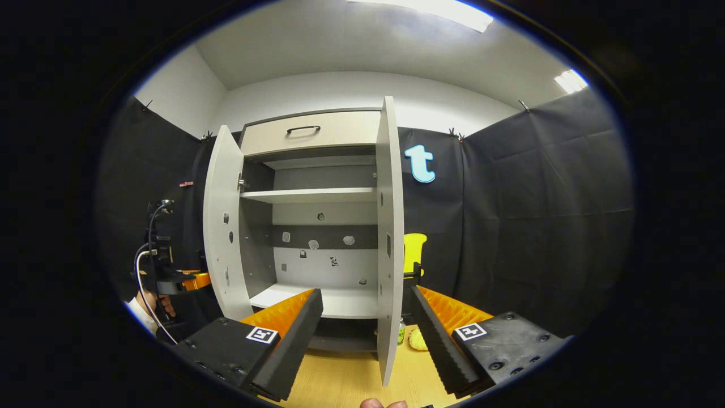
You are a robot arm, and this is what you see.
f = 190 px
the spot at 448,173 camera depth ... 981mm
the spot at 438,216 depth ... 931mm
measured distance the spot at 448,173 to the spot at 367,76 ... 1331mm
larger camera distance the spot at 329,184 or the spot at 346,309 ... The spot at 329,184
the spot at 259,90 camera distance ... 1171mm
